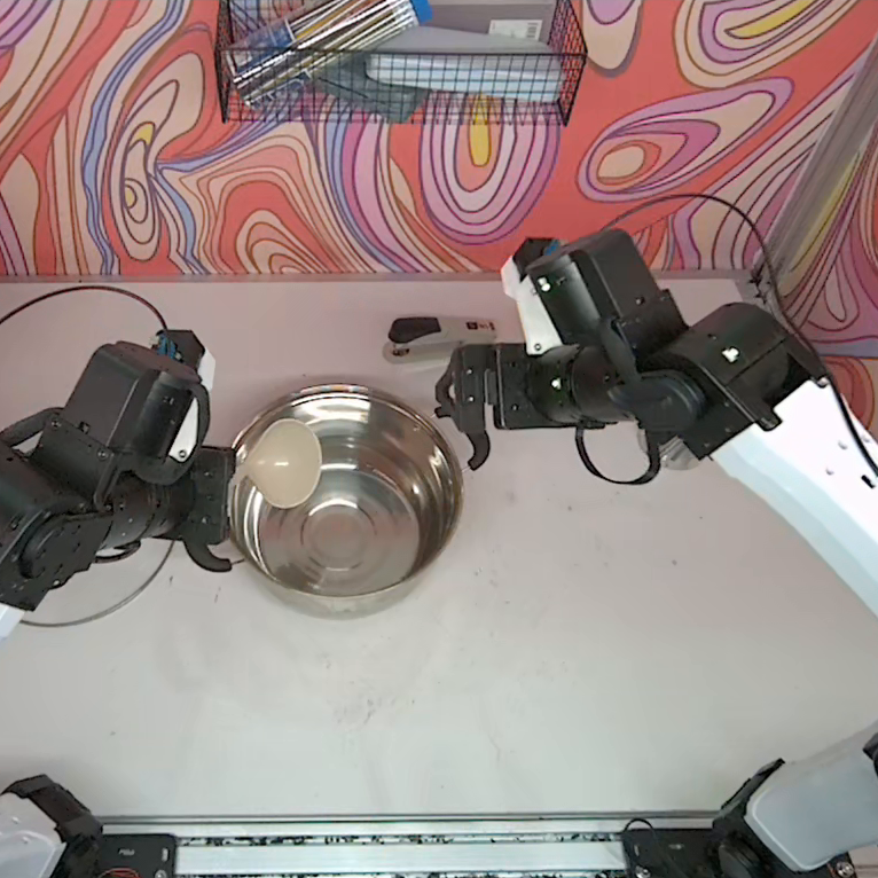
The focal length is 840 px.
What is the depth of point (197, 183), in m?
1.14
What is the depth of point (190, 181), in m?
1.14
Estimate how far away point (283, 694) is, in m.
0.86
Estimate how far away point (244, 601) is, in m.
0.91
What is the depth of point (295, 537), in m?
0.97
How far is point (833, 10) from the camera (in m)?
0.96
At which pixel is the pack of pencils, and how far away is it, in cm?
(392, 0), 79.1 cm
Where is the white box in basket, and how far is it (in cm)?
(491, 44), 90.0 cm
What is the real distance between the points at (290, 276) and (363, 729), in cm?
65.5
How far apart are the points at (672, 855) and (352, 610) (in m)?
0.36
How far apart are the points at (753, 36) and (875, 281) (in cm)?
33.3
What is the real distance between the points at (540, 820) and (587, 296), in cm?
55.0
